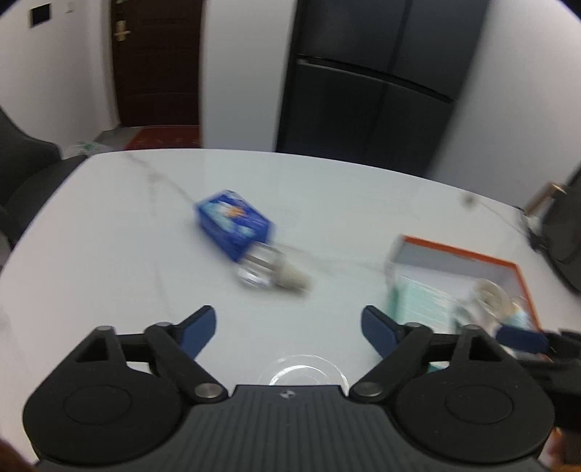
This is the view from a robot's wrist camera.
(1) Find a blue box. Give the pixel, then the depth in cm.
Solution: <234, 223>, 30.5 centimeters
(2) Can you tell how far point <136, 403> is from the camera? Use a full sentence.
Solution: The distance between the lens and point <136, 403> is 4.9 centimeters.
